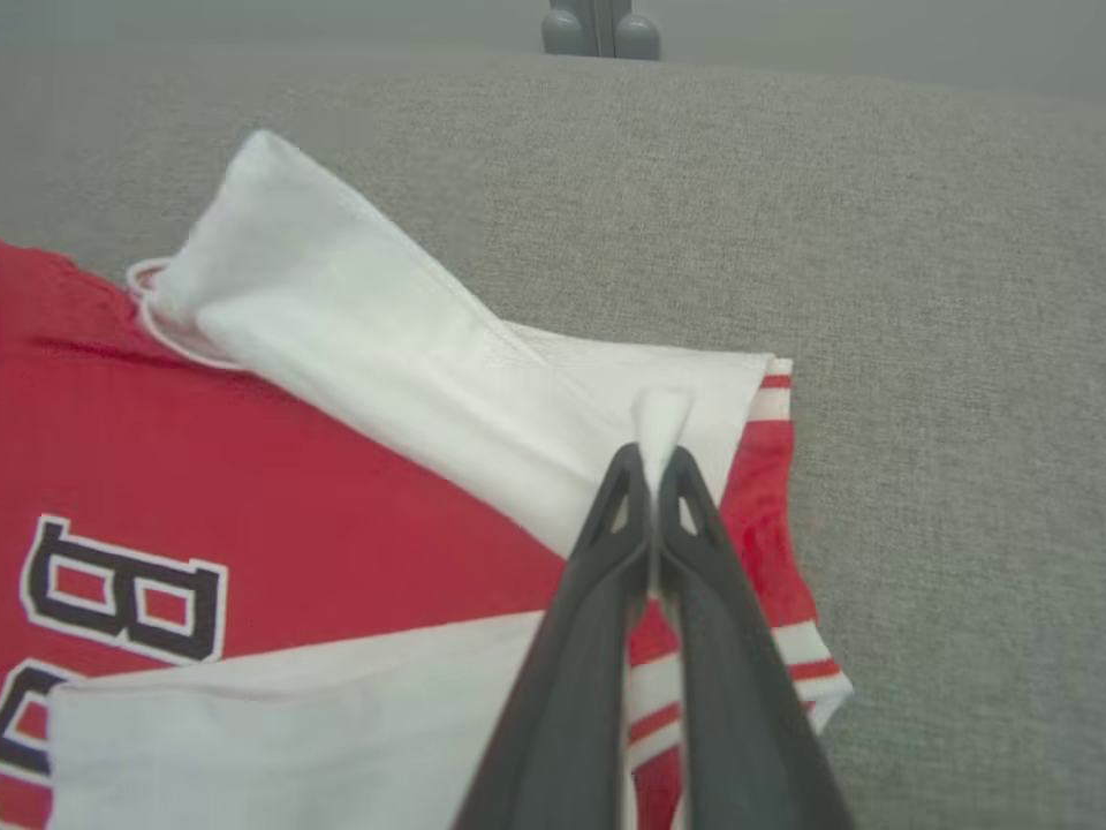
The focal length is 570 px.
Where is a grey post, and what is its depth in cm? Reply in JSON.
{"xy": [599, 29], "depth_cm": 51.4}
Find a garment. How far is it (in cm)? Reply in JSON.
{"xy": [239, 461], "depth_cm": 15.6}
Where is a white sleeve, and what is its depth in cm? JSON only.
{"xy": [355, 333], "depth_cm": 13.8}
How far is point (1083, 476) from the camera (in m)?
0.155
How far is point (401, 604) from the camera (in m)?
0.139
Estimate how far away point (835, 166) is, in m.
0.215
